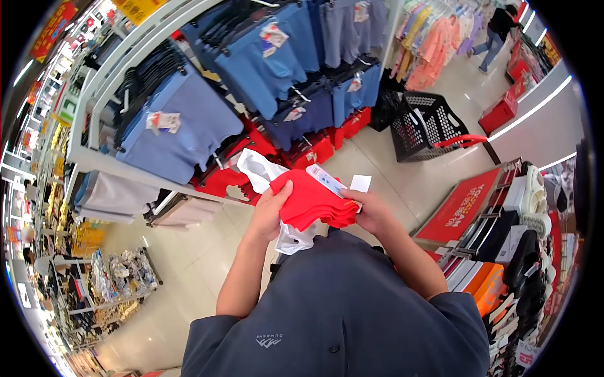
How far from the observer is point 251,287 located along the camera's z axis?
0.345 meters

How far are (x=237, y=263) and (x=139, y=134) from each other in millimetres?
393

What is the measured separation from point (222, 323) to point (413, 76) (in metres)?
1.478

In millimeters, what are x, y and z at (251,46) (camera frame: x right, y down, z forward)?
(-107, -359, 389)

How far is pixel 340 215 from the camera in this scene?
358mm

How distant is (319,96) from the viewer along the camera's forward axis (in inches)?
27.97

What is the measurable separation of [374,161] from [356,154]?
17.3 centimetres

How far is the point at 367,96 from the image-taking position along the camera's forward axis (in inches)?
34.84

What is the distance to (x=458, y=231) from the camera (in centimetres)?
70.4

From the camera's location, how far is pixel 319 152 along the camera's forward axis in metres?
1.172

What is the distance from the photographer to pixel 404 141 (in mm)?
1147

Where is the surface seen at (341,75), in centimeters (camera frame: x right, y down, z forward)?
(20.3, -46.5, 69.5)

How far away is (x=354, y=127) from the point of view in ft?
3.977

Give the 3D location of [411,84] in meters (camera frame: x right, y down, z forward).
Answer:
(0.792, -0.688, 0.984)

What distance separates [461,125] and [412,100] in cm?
40.0

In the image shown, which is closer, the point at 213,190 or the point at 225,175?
the point at 213,190

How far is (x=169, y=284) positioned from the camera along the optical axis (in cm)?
147.3

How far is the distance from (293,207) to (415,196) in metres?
1.424

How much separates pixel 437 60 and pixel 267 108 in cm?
107.2
